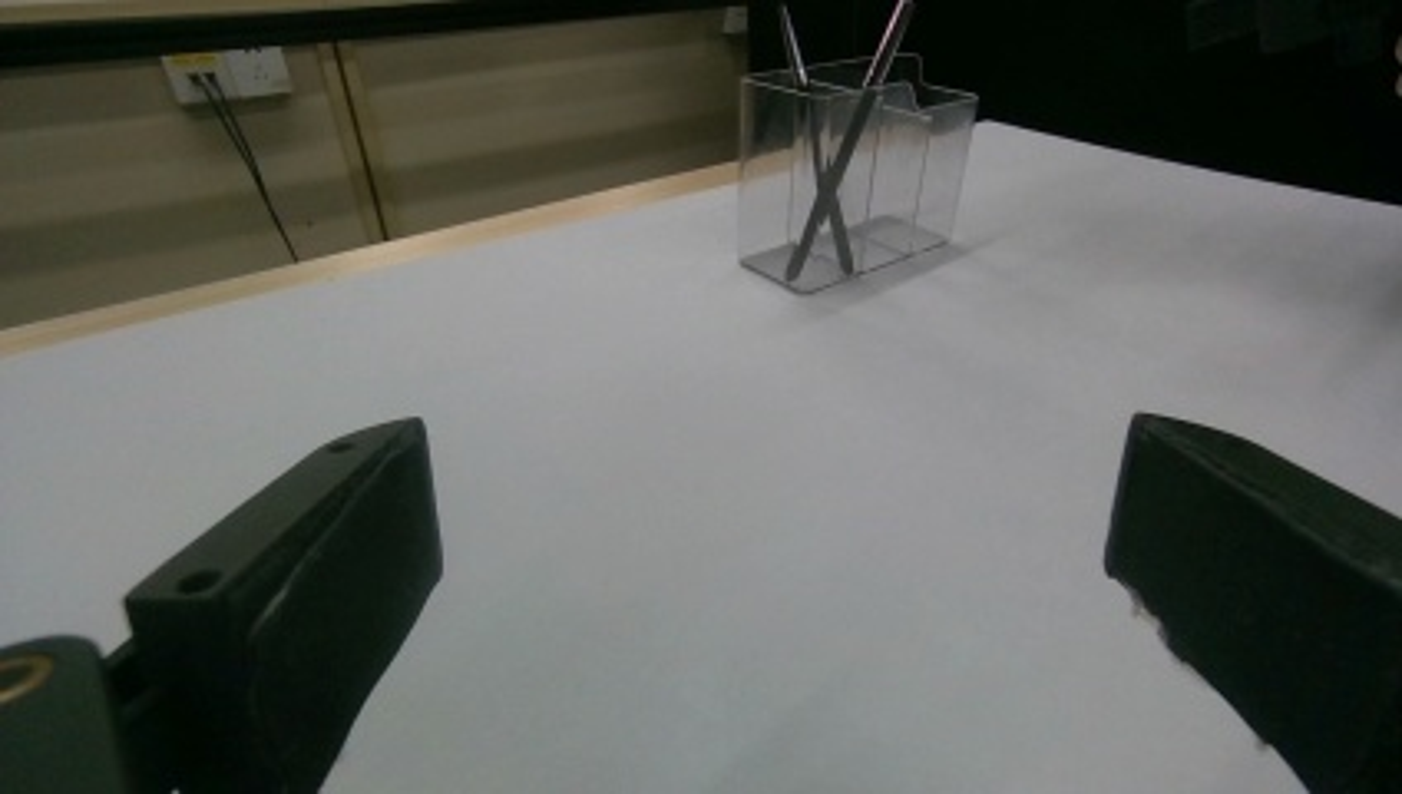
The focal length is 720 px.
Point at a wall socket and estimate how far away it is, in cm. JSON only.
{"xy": [249, 71], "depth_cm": 118.2}
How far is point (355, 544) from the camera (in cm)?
7.3
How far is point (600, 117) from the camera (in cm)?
160.0
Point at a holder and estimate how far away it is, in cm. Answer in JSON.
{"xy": [854, 153], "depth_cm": 35.1}
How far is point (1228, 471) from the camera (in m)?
0.075
